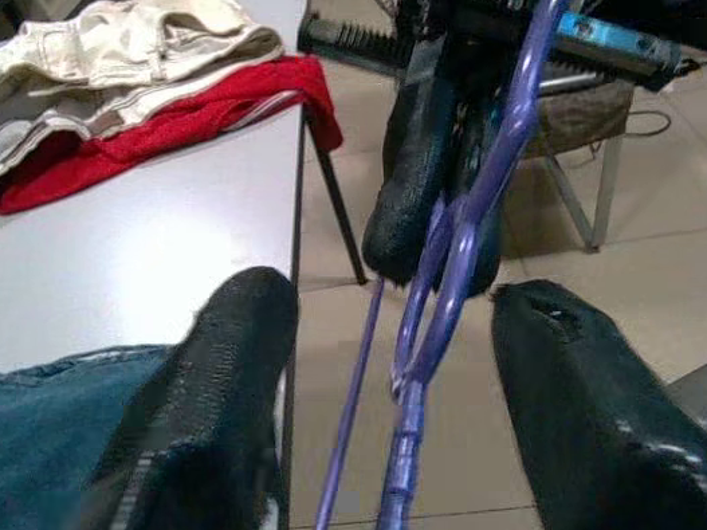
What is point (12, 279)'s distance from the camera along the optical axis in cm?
44.7

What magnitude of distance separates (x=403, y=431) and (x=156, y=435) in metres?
0.05

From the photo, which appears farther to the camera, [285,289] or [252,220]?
[252,220]

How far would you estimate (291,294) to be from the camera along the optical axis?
0.331 ft

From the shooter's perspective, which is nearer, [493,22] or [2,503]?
[493,22]

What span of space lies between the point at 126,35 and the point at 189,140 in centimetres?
20.0

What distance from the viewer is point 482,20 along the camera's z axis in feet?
0.49

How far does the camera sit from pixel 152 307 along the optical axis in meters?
0.39

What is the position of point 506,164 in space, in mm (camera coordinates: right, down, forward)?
(26, -17, 95)

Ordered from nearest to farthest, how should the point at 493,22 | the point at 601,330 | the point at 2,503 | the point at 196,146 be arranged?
the point at 601,330
the point at 493,22
the point at 2,503
the point at 196,146

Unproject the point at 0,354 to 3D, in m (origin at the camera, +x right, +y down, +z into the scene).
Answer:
(-0.252, 0.064, 0.386)

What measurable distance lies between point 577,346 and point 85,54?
668 millimetres

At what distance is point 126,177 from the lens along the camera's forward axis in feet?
1.70

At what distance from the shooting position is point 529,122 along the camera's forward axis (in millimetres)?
90

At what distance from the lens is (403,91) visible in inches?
6.16

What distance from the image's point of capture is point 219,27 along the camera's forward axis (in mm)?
669

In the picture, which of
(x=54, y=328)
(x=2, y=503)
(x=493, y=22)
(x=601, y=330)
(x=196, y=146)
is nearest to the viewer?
(x=601, y=330)

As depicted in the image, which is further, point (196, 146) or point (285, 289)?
point (196, 146)

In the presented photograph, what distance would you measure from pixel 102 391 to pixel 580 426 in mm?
281

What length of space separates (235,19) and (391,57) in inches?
22.78

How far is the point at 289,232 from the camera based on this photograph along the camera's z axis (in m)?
0.41

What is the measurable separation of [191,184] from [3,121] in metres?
0.22

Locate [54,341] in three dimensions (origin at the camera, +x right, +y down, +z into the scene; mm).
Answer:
(-212, 54, 384)
